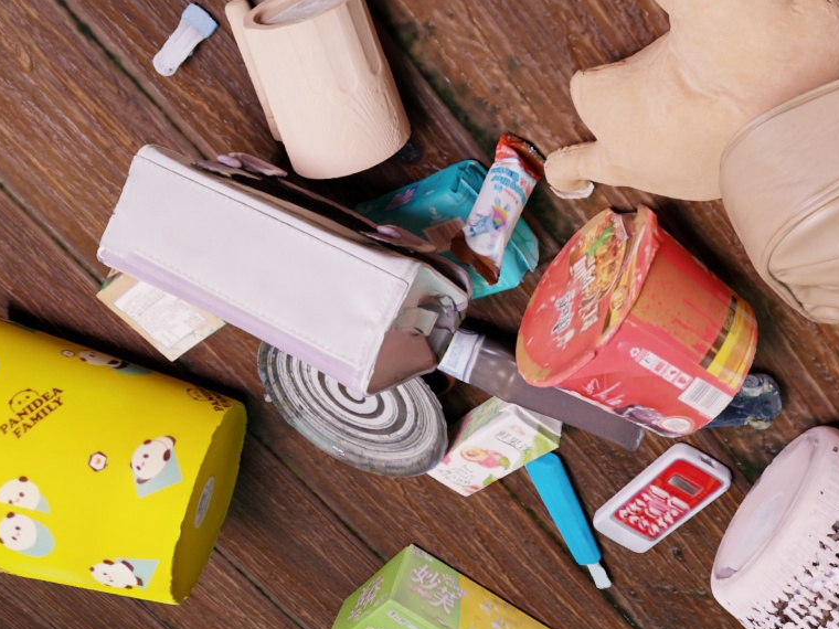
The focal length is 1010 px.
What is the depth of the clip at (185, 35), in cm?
71.0
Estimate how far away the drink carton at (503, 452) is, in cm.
84.2
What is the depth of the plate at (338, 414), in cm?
84.4
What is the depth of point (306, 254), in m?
0.60
